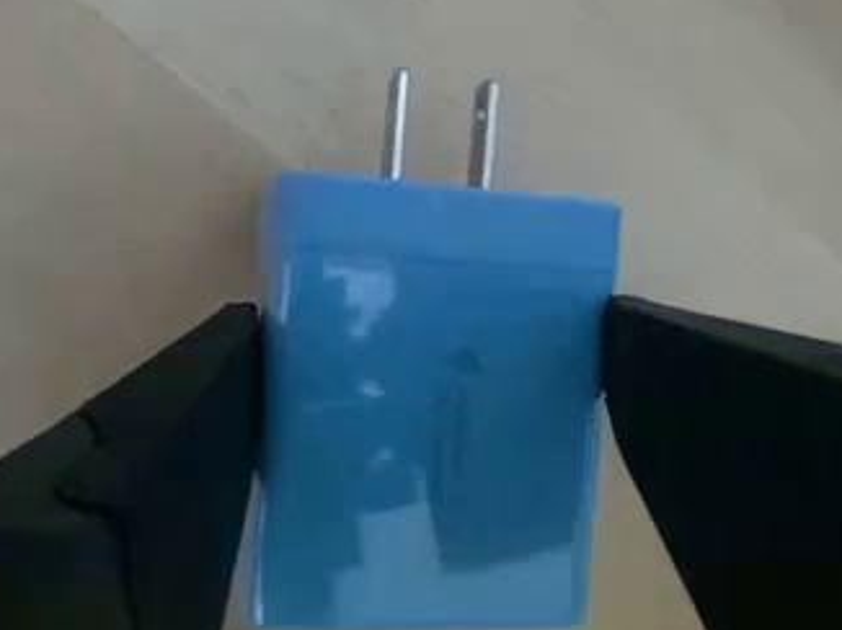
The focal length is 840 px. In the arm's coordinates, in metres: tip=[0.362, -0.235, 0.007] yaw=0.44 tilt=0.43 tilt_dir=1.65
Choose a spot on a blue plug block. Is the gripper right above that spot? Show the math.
Blue plug block: pixel (430, 386)
Where the gripper would land: (440, 340)
Error right in the picture ≈ -0.004 m
Error up in the picture ≈ -0.004 m
Picture right, in the arm's axes = (cos(yaw), sin(yaw)) = (cos(0.44), sin(0.44)) = (0.905, 0.426)
Picture up, in the arm's axes = (-sin(yaw), cos(yaw)) = (-0.426, 0.905)
Move = error right * picture right + error up * picture up = -0.004 * (0.905, 0.426) + (-0.004) * (-0.426, 0.905) = (-0.002, -0.005) m
Goal = tip + move = (0.362, -0.235) + (-0.002, -0.005) = (0.360, -0.240) m
Distance to move = sqrt((-0.002)^2 + (-0.005)^2) = 0.005 m
Lined up (within 0.02 m)? 0.005 < 0.02, so yes
